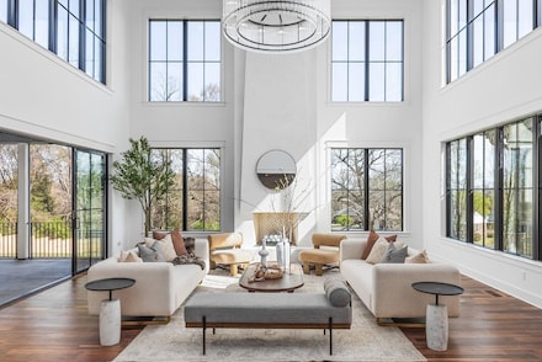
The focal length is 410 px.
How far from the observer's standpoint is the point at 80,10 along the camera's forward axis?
724 centimetres

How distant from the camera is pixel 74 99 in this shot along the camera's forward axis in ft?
22.1

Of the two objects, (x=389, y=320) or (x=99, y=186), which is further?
(x=99, y=186)

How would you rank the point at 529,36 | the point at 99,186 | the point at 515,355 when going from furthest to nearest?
the point at 99,186 → the point at 529,36 → the point at 515,355

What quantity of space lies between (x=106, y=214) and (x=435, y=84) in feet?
22.8

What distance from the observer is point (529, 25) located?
5369mm

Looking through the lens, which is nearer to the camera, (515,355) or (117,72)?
(515,355)

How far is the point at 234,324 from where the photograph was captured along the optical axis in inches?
141

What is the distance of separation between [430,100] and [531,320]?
16.8 ft

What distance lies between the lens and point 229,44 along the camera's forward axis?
901cm

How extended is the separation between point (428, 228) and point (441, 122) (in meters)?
2.20

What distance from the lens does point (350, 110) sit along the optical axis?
29.0 ft

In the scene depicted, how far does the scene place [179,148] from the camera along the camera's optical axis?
9021 millimetres

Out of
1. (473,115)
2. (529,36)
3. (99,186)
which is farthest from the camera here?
(99,186)

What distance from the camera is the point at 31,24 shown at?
5.83 metres

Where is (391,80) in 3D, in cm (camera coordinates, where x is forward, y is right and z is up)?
(897, 264, 219)

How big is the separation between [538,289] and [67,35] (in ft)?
25.5

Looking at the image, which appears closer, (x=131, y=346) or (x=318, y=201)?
(x=131, y=346)

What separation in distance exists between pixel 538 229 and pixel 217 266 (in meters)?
5.18

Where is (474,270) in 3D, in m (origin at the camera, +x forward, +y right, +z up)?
(6.52, 3.33, -1.46)

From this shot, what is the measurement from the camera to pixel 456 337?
12.7ft

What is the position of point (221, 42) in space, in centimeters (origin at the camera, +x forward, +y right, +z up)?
(905, -107, 299)

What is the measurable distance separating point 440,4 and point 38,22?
701cm
